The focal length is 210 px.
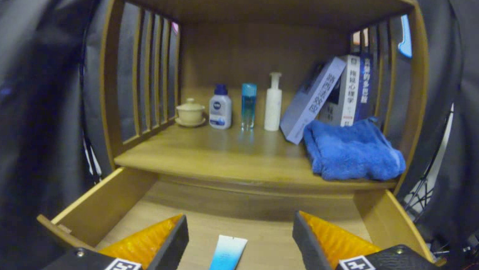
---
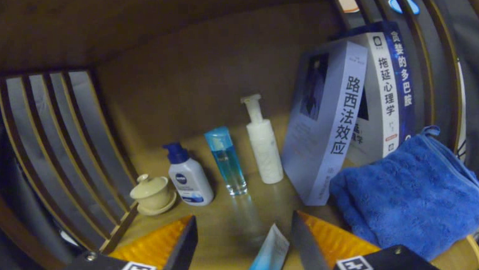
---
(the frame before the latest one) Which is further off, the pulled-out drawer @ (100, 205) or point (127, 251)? the pulled-out drawer @ (100, 205)
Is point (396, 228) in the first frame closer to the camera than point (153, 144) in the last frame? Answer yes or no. yes
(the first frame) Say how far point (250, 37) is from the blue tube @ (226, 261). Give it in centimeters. 63.3 cm
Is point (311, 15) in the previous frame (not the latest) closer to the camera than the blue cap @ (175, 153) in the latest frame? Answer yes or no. no
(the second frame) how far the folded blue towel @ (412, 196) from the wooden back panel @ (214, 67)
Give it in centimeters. 37.9 cm
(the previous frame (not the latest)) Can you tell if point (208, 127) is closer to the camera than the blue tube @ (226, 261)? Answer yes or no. no
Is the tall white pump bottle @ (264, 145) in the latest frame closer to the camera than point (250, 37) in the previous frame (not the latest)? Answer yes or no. yes
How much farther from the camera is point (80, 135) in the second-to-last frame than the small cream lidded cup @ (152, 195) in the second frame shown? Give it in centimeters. 24.6 cm
